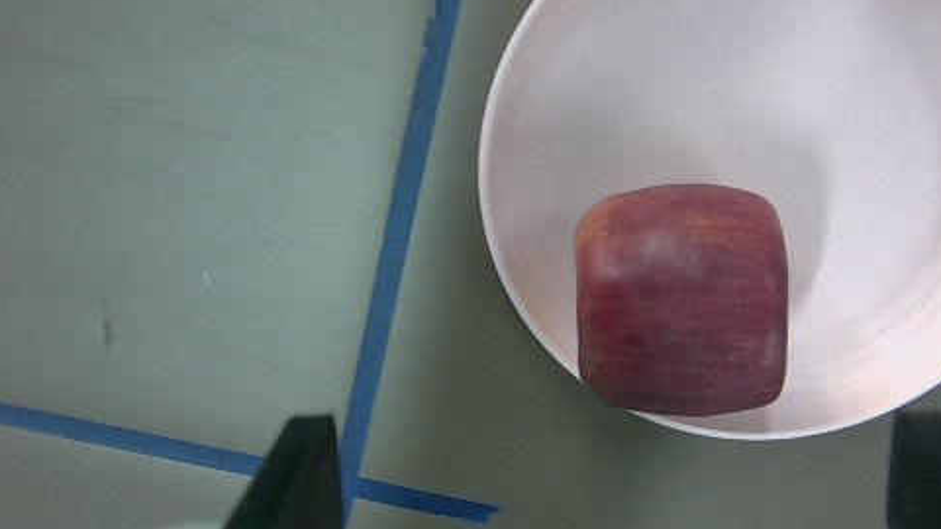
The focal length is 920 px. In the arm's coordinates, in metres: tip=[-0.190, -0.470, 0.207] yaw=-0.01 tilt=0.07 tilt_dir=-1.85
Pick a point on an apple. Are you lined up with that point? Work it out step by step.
Apple: pixel (679, 259)
Where the gripper would land: (599, 229)
Offset right in the image ≈ 0.023 m
Offset up in the image ≈ -0.005 m
Image right, in the arm's axes = (cos(yaw), sin(yaw)) = (cos(-0.01), sin(-0.01)) = (1.000, -0.010)
Image up, in the arm's axes = (-sin(yaw), cos(yaw)) = (0.010, 1.000)
Move = offset right × image right + offset up × image up = 0.023 × (1.000, -0.010) + (-0.005) × (0.010, 1.000) = (0.023, -0.005) m
Goal = tip + move = (-0.190, -0.470) + (0.023, -0.005) = (-0.167, -0.475) m
Length of the move = √(0.023² + (-0.005)²) = 0.024 m
Lined up (within 0.02 m)? 0.024 ≥ 0.02, so no
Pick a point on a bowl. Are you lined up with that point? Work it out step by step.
Bowl: pixel (800, 32)
Where the gripper would land: (599, 229)
Offset right in the image ≈ 0.070 m
Offset up in the image ≈ 0.054 m
Image right, in the arm's axes = (cos(yaw), sin(yaw)) = (cos(-0.01), sin(-0.01)) = (1.000, -0.010)
Image up, in the arm's axes = (-sin(yaw), cos(yaw)) = (0.010, 1.000)
Move = offset right × image right + offset up × image up = 0.070 × (1.000, -0.010) + 0.054 × (0.010, 1.000) = (0.071, 0.053) m
Goal = tip + move = (-0.190, -0.470) + (0.071, 0.053) = (-0.119, -0.417) m
Length of the move = √(0.071² + 0.053²) = 0.089 m
Lined up (within 0.02 m)? 0.089 ≥ 0.02, so no
